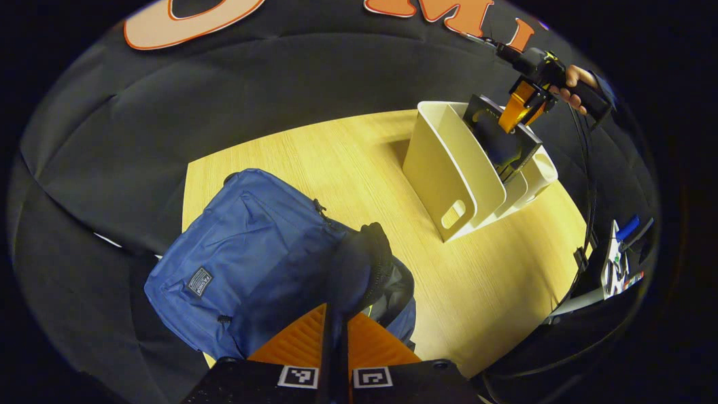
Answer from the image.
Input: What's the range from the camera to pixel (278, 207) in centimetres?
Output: 32.9 centimetres
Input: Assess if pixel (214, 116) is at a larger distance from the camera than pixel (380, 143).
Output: no
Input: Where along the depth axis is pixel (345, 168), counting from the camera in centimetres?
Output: 52.1 centimetres
